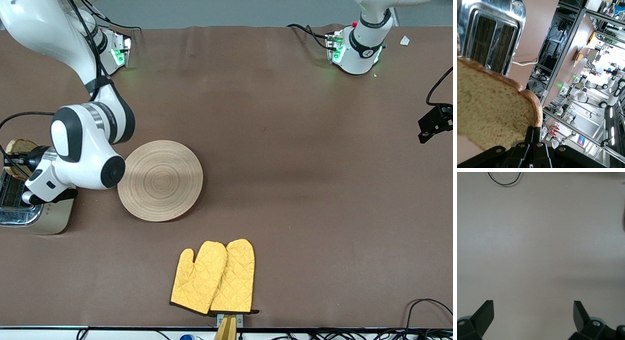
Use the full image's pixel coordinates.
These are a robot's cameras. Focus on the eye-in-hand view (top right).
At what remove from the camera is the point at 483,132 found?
19.4 centimetres

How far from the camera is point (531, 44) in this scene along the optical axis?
2.319 ft

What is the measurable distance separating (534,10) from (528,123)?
564 millimetres

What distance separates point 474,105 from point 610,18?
1371 mm

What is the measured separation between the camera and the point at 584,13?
1.271 meters

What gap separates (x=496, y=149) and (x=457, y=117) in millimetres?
135

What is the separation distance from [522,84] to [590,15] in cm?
97.3

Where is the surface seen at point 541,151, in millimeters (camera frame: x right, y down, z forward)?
(1, 53, 106)

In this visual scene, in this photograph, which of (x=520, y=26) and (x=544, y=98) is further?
(x=544, y=98)

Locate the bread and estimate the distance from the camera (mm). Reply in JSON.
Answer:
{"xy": [487, 105], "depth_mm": 185}

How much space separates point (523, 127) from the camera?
16.5 centimetres

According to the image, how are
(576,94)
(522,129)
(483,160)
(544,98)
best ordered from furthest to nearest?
(576,94) → (544,98) → (522,129) → (483,160)

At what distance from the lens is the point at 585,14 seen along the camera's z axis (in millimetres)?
1305

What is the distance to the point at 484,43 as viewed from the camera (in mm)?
234

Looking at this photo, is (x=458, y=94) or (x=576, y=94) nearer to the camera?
(x=458, y=94)

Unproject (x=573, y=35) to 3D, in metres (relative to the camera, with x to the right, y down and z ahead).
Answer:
(0.325, -0.483, 1.353)

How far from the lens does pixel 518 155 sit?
101 mm

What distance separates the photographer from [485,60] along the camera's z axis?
0.247 meters
